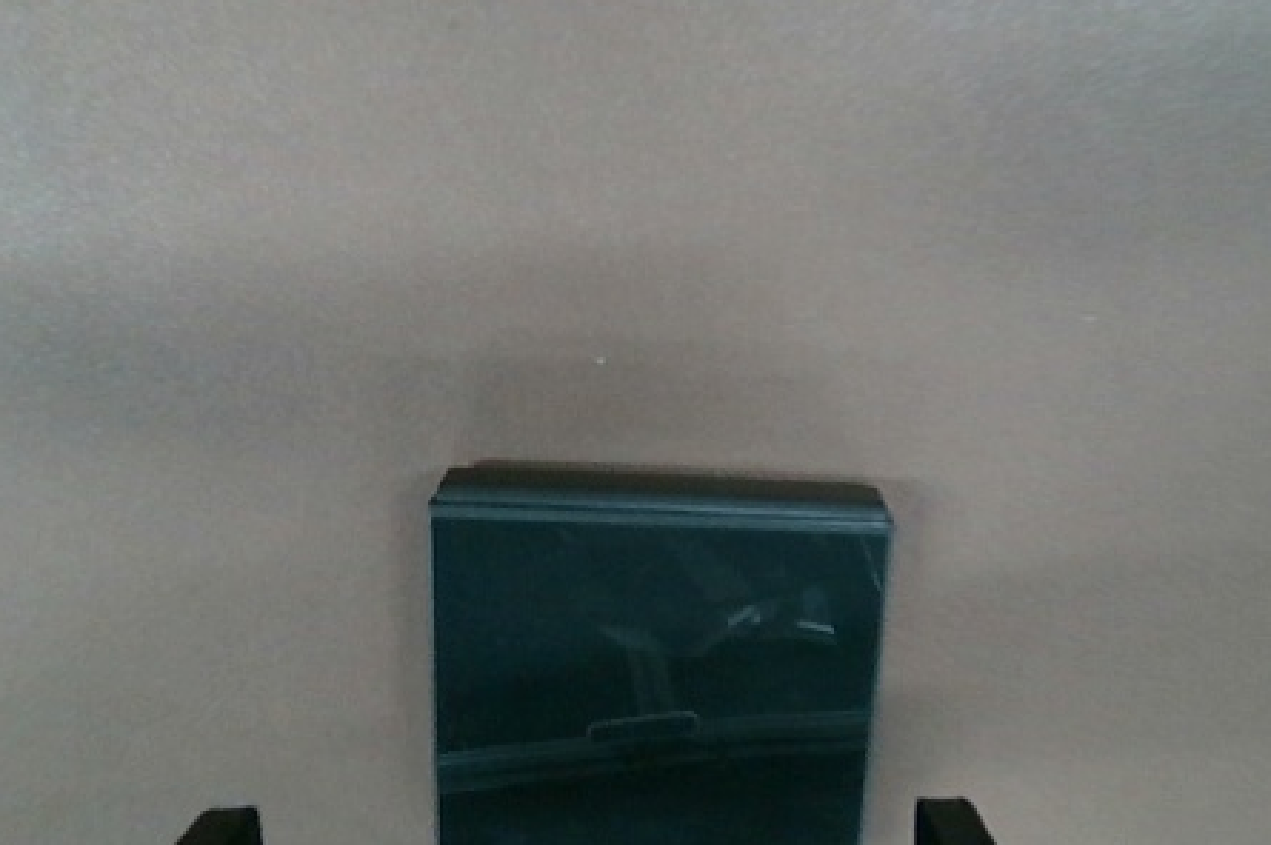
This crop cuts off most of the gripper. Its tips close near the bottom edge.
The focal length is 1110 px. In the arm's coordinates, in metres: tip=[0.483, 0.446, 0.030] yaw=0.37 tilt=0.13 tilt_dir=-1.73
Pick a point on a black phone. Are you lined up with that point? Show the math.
Black phone: at (658, 717)
Where the gripper would land: (602, 769)
Error right in the image ≈ 0.009 m
Error up in the image ≈ 0.009 m
Image right, in the arm's axes = (cos(yaw), sin(yaw)) = (cos(0.37), sin(0.37)) = (0.932, 0.362)
Image up, in the arm's axes = (-sin(yaw), cos(yaw)) = (-0.362, 0.932)
Move = error right × image right + error up × image up = 0.009 × (0.932, 0.362) + 0.009 × (-0.362, 0.932) = (0.005, 0.012) m
Target = tip + move = (0.483, 0.446) + (0.005, 0.012) = (0.488, 0.458) m
Distance to move = √(0.005² + 0.012²) = 0.013 m
Lined up (within 0.02 m)? 0.013 < 0.02, so yes
